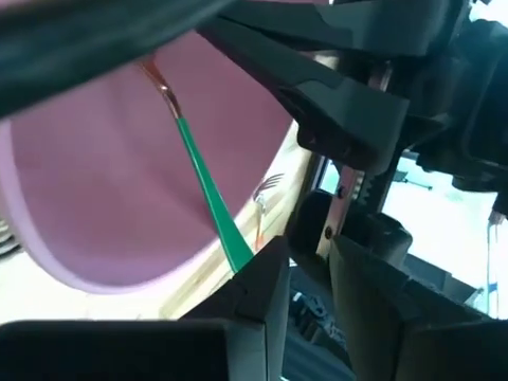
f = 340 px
- In the photo, does the thin green-handled utensil located at (210, 201) appear to the left of the hand? (Y/N)
- Y.
- Forward gap along the gripper's pointing direction between gripper tips and the thin green-handled utensil located at (210, 201)?
- Around 5.2cm.
